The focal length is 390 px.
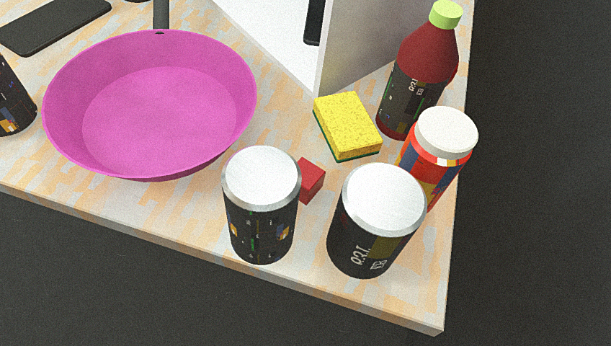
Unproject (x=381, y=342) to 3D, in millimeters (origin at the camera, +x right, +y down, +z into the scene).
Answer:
(239, 533, 1230)

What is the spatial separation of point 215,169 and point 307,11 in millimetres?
329

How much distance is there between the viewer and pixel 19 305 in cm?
119.7

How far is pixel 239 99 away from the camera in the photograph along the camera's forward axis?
0.508 m

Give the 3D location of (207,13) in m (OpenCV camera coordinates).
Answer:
(-0.156, -0.255, 0.626)

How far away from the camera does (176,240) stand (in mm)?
409

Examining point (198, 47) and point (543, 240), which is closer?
point (198, 47)

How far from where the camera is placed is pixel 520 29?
3.468 ft

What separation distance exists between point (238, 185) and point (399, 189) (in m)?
0.136

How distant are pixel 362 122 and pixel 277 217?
219mm

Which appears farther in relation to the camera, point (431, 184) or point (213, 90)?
point (213, 90)

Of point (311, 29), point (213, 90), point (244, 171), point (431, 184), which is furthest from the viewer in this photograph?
point (311, 29)

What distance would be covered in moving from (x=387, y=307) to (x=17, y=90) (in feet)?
1.527

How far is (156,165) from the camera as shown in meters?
0.453

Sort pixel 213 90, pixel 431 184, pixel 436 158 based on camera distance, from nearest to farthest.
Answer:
1. pixel 436 158
2. pixel 431 184
3. pixel 213 90

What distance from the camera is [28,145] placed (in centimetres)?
45.7

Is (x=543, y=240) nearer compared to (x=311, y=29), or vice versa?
(x=311, y=29)

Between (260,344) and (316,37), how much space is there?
0.960 metres

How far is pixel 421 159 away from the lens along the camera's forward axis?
0.368 metres

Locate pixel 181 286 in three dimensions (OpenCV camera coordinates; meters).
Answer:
(-0.403, 0.368, 1.272)

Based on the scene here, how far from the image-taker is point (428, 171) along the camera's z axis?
373 mm

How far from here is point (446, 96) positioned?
0.567m

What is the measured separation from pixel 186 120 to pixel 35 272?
3.653ft
